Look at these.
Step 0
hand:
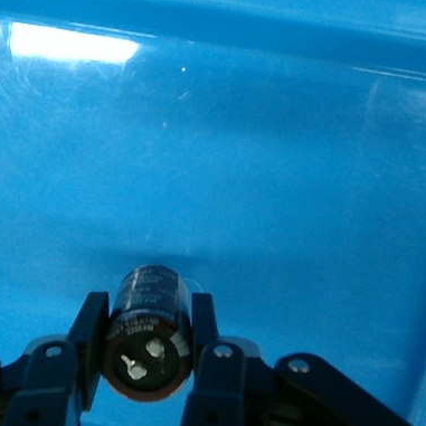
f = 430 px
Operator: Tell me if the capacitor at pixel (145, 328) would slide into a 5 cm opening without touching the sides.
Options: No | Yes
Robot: Yes
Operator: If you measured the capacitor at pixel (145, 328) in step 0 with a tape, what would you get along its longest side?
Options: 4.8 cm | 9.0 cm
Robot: 4.8 cm
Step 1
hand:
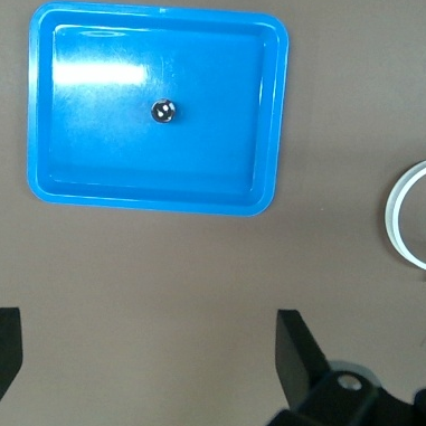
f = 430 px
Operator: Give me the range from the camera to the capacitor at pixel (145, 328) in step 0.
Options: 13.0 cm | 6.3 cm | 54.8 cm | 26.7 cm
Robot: 13.0 cm
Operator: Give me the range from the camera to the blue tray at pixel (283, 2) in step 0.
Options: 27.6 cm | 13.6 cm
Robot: 13.6 cm
